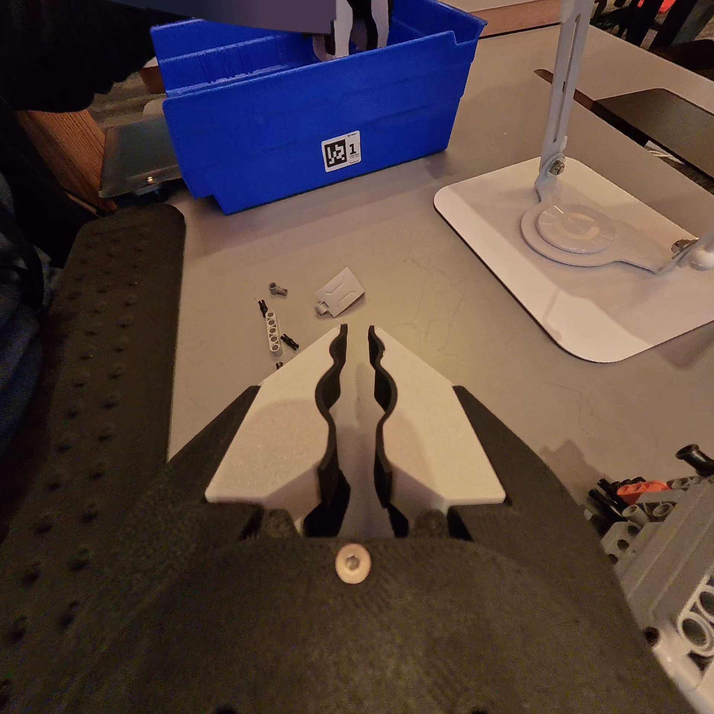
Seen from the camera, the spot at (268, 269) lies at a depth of 10.8 inches.
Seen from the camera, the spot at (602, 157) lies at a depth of 12.7 inches.
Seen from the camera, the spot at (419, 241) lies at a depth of 11.0 inches.
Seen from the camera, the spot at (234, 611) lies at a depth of 1.7 inches.
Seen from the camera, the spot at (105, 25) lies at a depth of 12.7 inches.
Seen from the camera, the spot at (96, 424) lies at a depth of 7.3 inches.
